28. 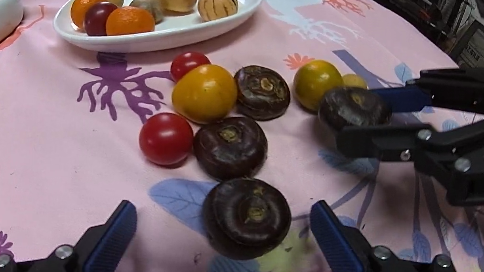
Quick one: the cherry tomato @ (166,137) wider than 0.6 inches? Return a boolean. True
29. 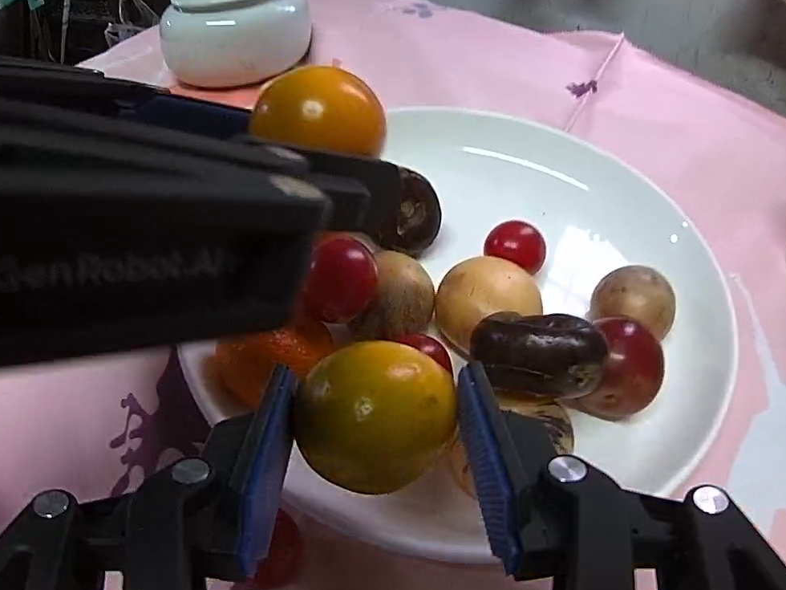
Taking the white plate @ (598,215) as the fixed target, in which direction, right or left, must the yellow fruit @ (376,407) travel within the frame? right
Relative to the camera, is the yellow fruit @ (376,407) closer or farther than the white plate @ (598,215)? closer
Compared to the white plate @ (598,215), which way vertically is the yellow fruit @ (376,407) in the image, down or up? down
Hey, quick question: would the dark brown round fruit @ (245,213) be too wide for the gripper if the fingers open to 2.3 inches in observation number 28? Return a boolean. False
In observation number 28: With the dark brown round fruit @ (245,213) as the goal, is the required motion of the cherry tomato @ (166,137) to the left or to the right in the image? right
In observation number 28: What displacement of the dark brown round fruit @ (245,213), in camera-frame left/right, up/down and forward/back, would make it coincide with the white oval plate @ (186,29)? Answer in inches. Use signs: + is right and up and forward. [-1.5, 4.7, 2.7]
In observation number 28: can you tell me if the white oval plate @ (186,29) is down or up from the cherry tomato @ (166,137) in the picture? up
